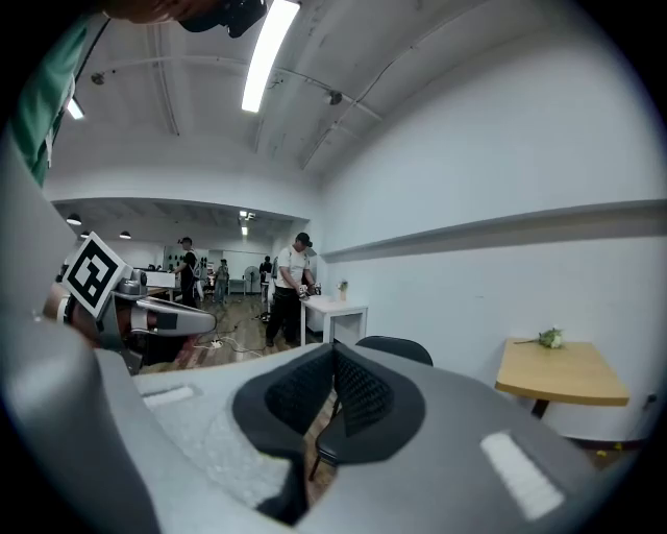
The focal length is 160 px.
Q: Can you tell how far the spot at pixel (330, 258) is from the camera? Use a full sentence.
A: The image puts the spot at pixel (330, 258) at a depth of 2.77 metres.
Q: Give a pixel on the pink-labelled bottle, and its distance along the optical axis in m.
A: I don't see the pink-labelled bottle anywhere in the frame.
Q: Give a pixel on the chair, and its distance along the optical axis in m.
A: (396, 348), 0.74 metres
Q: If I drew a straight line from the spot at pixel (402, 164) to the spot at pixel (325, 184), how long would it be? Use a full sentence.
A: Taking depth into account, the spot at pixel (402, 164) and the spot at pixel (325, 184) are 1.80 metres apart.
